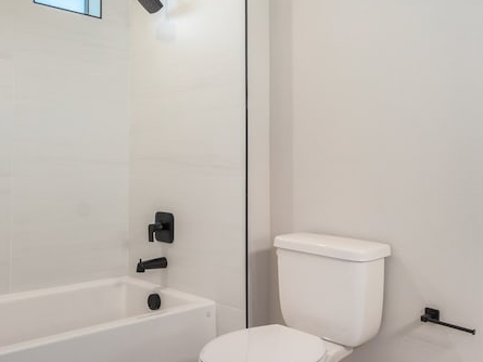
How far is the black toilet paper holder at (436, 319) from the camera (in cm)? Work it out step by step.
Opposite edges: (420, 315), (475, 329)
Physical size ≈ 19.2 cm
Apparent size = √((475 − 420)² + (329 − 315)²) = 57 px
Focal length ≈ 470 px
Distance = focal length × physical size ÷ apparent size = 470 × 19.2 ÷ 57 = 158.3 cm
